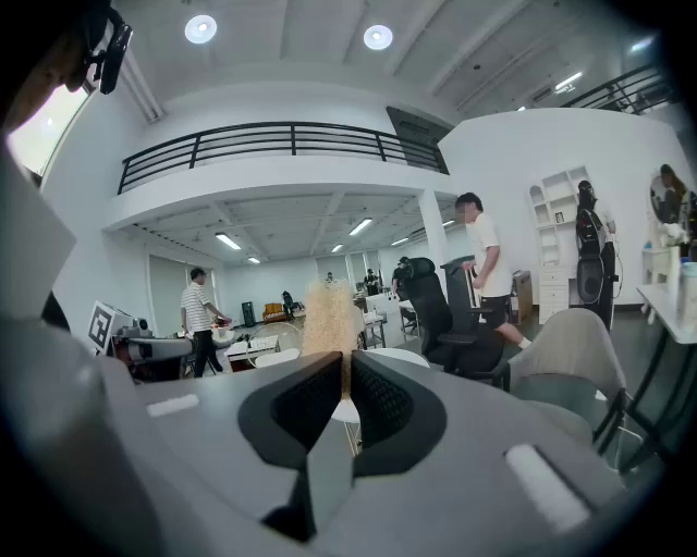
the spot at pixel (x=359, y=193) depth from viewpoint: 2.9 m
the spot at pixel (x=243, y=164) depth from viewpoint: 1.6 m
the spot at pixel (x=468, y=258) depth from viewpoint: 1.8 m
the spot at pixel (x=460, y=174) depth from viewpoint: 2.6 m
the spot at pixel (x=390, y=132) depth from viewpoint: 2.8 m
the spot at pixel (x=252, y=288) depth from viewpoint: 5.3 m
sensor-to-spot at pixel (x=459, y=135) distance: 2.3 m
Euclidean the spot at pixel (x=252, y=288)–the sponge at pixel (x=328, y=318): 6.2 m
